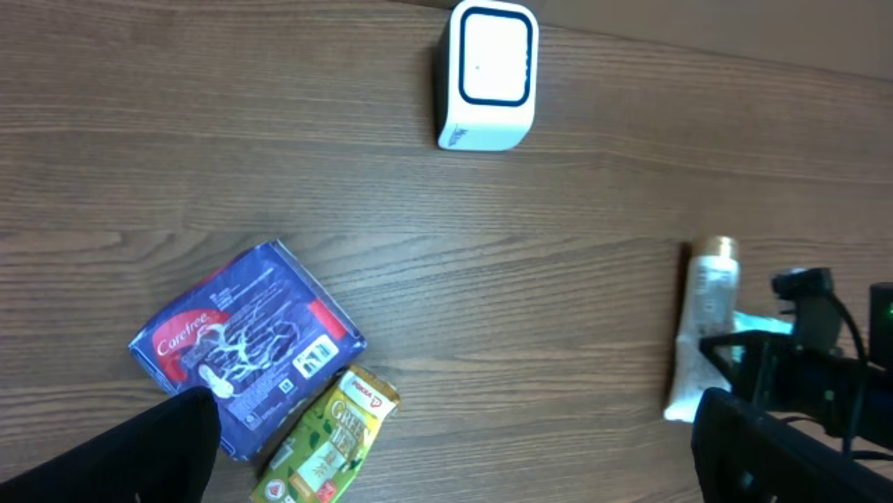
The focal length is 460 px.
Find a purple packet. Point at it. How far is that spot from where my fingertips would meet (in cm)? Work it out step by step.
Where the fingertips would meet: at (444, 413), depth ≈ 9.5 cm
Purple packet: at (256, 336), depth ≈ 34.8 cm
Forward = object depth - fingertip depth = 34.8 - 9.5 = 25.3 cm
Right of the fingertips ≈ -14.8 cm
Down from the fingertips ≈ 3.0 cm
Total distance = sqrt(forward^2 + right^2 + down^2) = sqrt(25.3^2 + (-14.8)^2 + 3.0^2) = 29.5 cm
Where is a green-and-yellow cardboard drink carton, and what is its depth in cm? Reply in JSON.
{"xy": [324, 452], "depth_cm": 36.5}
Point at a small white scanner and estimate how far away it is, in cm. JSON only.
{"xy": [489, 50], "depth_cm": 41.8}
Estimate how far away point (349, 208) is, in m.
0.44
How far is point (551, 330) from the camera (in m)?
0.49
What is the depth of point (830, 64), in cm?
67.5
